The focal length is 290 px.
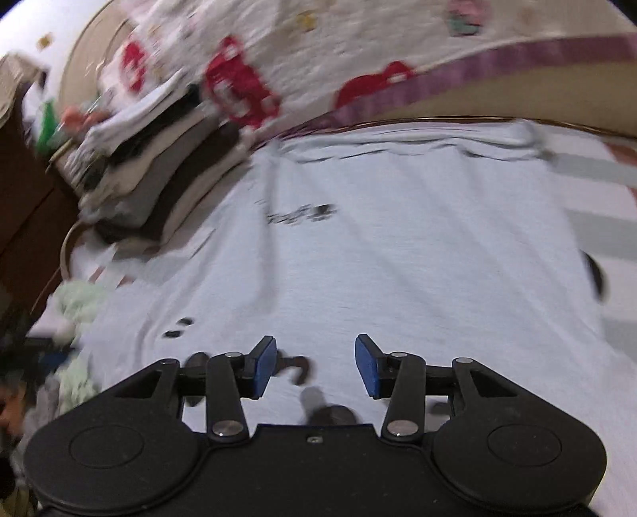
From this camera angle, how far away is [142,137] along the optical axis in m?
0.411

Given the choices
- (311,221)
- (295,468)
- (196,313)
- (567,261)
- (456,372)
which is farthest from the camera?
(311,221)

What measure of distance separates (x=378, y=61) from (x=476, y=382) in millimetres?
527

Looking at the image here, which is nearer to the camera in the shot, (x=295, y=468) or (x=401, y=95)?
(x=295, y=468)

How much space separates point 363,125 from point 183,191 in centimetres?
37.7

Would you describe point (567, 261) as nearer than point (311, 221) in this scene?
Yes

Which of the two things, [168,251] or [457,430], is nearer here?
[457,430]

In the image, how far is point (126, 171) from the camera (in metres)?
0.406

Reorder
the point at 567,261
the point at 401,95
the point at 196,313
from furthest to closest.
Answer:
1. the point at 401,95
2. the point at 196,313
3. the point at 567,261

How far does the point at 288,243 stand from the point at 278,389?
0.189m

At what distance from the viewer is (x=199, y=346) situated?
25.2 centimetres

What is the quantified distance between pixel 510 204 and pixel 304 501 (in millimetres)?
311

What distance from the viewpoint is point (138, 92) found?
727 mm

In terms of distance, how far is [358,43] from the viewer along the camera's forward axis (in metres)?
0.395

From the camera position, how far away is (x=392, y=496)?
38mm

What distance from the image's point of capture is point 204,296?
0.320 meters

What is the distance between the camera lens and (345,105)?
0.513 meters

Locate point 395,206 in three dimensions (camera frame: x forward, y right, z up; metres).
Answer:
(0.313, 0.089, 0.077)

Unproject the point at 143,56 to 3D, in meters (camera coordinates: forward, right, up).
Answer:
(0.609, -0.532, 0.682)

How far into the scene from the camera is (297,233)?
350 mm

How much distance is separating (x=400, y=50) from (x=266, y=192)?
34.2 cm

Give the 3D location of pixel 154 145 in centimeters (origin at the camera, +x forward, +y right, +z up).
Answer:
(44.5, -29.3, 23.8)

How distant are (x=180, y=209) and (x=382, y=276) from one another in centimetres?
44.1
